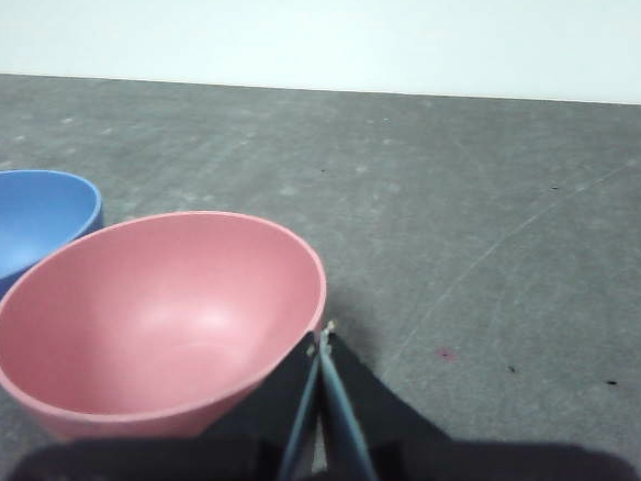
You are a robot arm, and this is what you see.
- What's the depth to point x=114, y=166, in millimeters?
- Maybe 533 mm.
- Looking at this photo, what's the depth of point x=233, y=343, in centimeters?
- 29.6 cm, roughly.
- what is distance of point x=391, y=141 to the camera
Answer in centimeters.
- 58.6 cm from the camera.
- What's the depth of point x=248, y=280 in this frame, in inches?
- Around 11.7 in.
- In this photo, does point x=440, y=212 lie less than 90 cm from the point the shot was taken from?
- yep
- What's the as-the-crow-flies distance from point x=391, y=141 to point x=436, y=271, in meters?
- It's about 0.262 m.
